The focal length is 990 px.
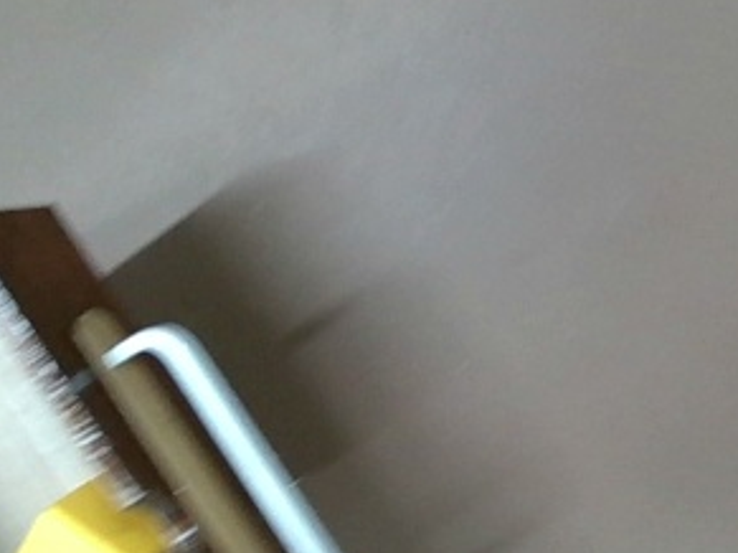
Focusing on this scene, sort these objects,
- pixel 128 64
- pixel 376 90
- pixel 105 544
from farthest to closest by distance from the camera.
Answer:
1. pixel 128 64
2. pixel 376 90
3. pixel 105 544

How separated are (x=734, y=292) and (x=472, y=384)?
0.513 feet

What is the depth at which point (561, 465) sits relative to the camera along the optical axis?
559 mm

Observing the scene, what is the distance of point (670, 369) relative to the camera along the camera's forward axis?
21.00 inches

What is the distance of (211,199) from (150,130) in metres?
0.06

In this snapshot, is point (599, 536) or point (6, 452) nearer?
point (6, 452)

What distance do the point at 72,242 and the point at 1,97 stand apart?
17.8 cm

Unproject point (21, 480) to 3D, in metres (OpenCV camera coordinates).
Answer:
(-0.171, 0.101, 0.511)

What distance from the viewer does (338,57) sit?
0.56m

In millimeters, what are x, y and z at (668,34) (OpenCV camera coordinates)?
(160, -130, 508)

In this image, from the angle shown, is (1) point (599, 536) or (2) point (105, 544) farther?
(1) point (599, 536)

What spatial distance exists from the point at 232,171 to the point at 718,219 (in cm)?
28.0

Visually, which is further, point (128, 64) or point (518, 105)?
point (128, 64)

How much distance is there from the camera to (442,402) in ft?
1.88

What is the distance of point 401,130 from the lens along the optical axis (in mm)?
557

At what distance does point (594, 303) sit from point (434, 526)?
0.17 m

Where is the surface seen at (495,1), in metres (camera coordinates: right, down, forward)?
(0.070, -0.151, 0.532)

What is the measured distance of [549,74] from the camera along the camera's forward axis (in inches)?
20.84

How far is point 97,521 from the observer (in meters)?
0.46

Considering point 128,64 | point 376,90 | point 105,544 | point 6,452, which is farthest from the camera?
point 128,64

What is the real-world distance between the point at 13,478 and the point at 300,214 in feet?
0.67

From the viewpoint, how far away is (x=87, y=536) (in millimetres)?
451

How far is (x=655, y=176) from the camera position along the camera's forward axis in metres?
0.52
